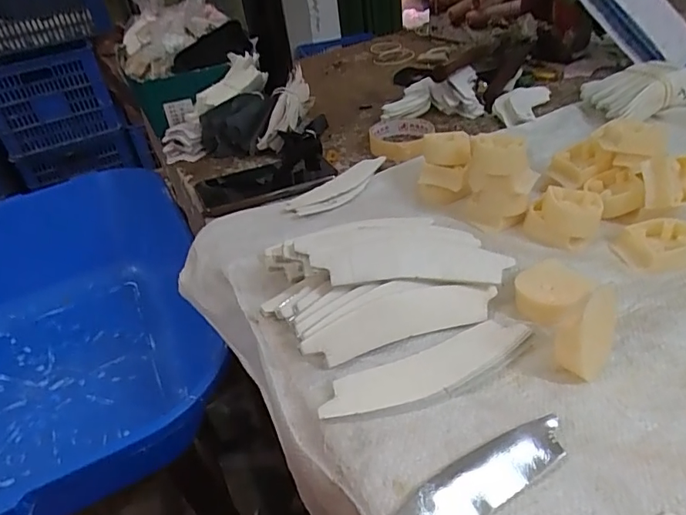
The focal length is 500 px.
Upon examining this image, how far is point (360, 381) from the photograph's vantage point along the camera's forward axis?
0.348m

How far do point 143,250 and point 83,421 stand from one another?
31.2 cm

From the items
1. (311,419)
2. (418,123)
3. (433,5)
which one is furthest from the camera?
(433,5)

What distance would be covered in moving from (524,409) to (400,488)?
0.098 meters

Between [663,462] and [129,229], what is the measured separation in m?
0.838

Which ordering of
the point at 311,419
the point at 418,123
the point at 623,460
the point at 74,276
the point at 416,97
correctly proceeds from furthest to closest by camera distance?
the point at 74,276
the point at 416,97
the point at 418,123
the point at 311,419
the point at 623,460

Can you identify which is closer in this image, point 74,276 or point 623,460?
point 623,460

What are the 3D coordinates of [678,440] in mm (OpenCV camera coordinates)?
(203, 110, 301)

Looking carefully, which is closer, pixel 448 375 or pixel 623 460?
pixel 623 460

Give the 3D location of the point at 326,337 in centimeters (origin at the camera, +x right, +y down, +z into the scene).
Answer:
(-1.2, 5.8, 36.2)

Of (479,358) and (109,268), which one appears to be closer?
(479,358)

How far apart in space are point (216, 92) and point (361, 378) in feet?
1.610

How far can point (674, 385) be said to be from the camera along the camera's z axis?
13.14 inches

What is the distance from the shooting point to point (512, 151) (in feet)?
1.540

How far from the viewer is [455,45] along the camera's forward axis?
96.5cm

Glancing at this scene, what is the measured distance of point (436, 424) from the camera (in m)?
0.324

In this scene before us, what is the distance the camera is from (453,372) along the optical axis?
342 mm

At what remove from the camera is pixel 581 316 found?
0.319m

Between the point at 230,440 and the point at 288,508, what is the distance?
210 millimetres

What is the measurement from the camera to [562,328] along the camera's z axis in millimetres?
327

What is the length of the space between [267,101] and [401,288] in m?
0.424

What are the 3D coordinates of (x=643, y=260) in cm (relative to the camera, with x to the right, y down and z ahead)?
(26.1, 0.3, 43.2)

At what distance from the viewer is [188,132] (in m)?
0.688
